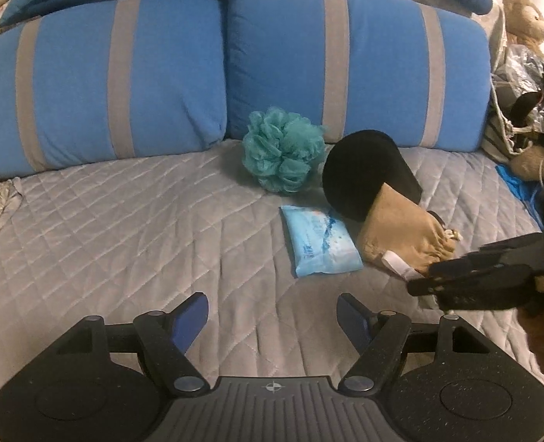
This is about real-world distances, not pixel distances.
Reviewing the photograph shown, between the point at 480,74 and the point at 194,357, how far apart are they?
73.4 centimetres

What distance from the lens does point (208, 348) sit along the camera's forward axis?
245mm

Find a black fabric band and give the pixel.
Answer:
(364, 172)

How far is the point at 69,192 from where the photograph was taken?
425 mm

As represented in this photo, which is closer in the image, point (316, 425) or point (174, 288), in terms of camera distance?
point (316, 425)

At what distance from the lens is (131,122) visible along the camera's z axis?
44.2cm

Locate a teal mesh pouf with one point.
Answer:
(282, 150)

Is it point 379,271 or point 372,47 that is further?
point 372,47

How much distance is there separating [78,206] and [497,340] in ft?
2.055

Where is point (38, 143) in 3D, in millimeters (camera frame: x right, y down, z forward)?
(-445, -154, 400)

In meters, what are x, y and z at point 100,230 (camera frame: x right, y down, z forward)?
(-0.243, 0.012, 0.357)

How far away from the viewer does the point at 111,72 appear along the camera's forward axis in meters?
0.391

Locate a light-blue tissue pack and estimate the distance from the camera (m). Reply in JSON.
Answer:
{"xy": [320, 241], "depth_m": 0.338}

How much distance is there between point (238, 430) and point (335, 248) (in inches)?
11.62

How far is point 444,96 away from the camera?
0.473 metres

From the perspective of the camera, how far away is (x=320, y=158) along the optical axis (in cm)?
40.3

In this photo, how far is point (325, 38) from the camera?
42.3 cm

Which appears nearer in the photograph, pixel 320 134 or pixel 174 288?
pixel 174 288

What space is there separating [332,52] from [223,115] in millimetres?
226

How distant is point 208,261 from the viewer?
322 mm
